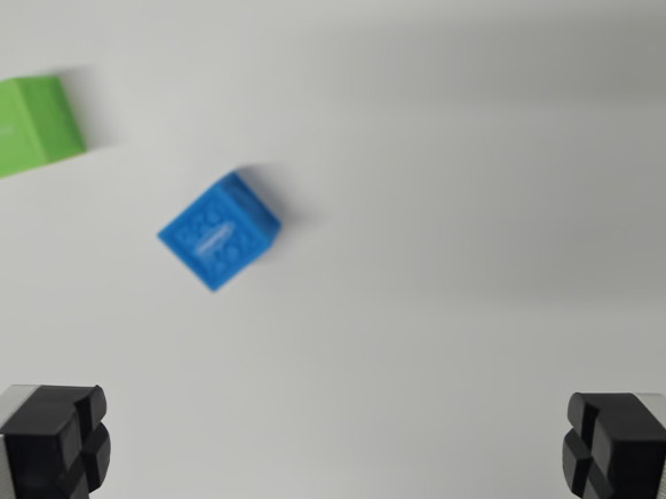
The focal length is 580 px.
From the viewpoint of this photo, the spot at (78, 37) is 39.3 centimeters away.
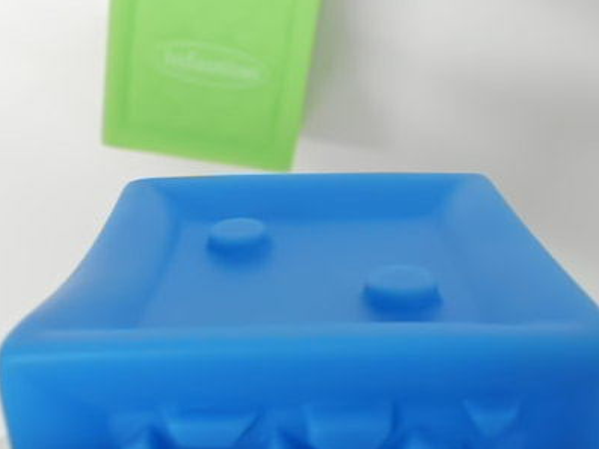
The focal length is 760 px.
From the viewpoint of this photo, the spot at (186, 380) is 7.0 centimeters away.
